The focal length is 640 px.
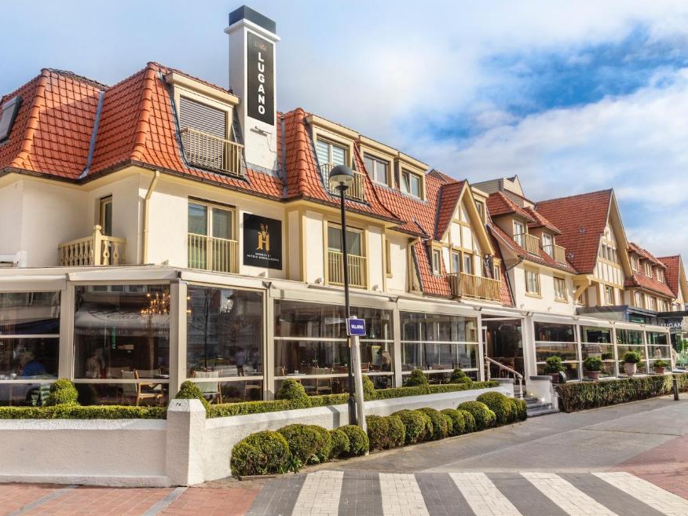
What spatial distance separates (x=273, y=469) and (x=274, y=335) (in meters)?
3.08

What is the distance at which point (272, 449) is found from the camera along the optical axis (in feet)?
36.1

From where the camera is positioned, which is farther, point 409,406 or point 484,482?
point 409,406

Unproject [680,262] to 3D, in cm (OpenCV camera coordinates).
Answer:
(2935, 41, 5655)

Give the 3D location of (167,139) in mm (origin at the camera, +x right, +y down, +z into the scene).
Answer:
(-4146, -2789, 15003)

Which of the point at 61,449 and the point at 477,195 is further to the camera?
the point at 477,195

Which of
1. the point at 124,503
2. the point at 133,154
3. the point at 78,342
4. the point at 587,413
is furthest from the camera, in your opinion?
the point at 587,413

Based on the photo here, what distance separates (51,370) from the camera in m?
11.4

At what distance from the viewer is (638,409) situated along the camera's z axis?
2339 cm

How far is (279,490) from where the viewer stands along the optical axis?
986cm

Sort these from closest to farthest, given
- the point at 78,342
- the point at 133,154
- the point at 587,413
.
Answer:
the point at 78,342 → the point at 133,154 → the point at 587,413

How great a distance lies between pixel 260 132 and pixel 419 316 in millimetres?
6774

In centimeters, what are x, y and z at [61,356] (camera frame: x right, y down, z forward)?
(-505, 175, 1139)

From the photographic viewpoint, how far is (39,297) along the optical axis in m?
11.7

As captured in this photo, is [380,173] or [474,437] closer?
[474,437]

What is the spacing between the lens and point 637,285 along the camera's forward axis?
138 feet

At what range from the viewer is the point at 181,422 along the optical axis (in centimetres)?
1024

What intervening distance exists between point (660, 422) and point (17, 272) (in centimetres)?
1762

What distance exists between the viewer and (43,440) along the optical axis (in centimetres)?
1036

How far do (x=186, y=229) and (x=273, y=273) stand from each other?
2.92 metres

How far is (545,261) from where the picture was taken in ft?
107

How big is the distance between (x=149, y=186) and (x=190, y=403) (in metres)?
5.64

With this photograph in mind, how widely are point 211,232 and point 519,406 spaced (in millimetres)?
10021
